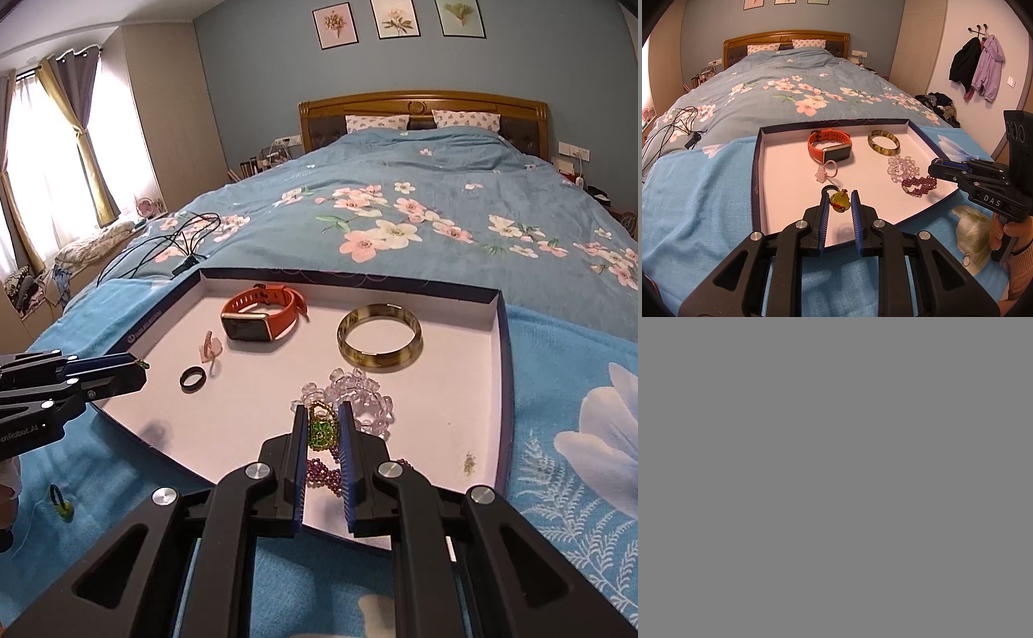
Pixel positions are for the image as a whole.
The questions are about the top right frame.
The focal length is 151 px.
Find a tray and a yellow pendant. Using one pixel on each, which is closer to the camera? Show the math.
Tray: pixel (754, 170), depth ≈ 15.2 cm
Yellow pendant: pixel (839, 201), depth ≈ 12.8 cm
Compare the depths: 12.8 < 15.2
Closer: yellow pendant
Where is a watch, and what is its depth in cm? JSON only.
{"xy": [830, 148], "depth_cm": 19.9}
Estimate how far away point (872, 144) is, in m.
0.25
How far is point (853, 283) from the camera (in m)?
0.10
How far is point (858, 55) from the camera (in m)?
1.94
